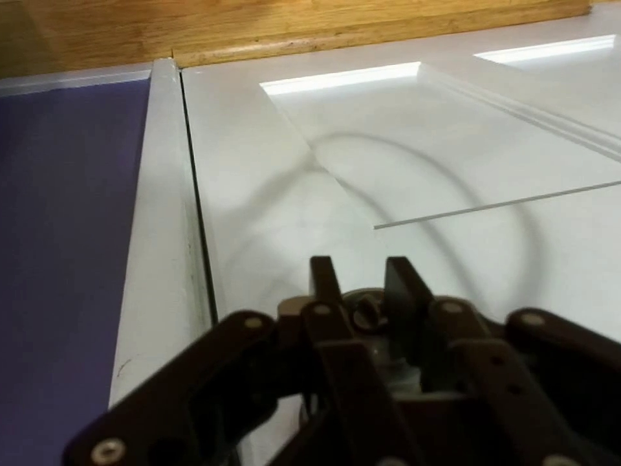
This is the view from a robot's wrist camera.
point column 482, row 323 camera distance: 0.125 m
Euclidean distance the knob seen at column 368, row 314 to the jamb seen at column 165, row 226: 0.206 m
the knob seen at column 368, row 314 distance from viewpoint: 0.182 m
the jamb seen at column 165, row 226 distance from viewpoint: 0.339 m
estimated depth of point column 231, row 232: 0.362 m
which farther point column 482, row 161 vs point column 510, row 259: Point column 482, row 161
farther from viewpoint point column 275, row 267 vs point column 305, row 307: Point column 275, row 267
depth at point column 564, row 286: 0.287 m
